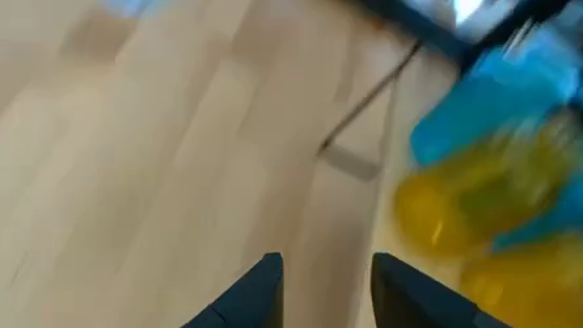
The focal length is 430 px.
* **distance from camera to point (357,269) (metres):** 0.437
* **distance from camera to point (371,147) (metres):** 0.526
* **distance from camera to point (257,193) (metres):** 0.427
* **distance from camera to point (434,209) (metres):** 0.277
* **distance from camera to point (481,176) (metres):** 0.251
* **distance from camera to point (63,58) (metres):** 0.402
